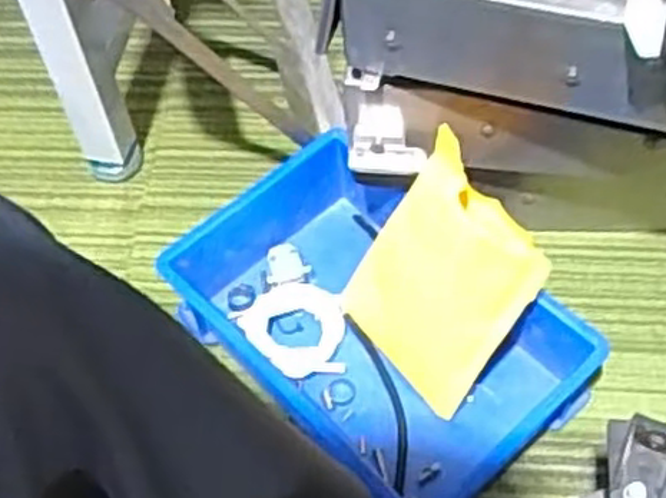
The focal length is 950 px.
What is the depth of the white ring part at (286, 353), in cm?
77.7
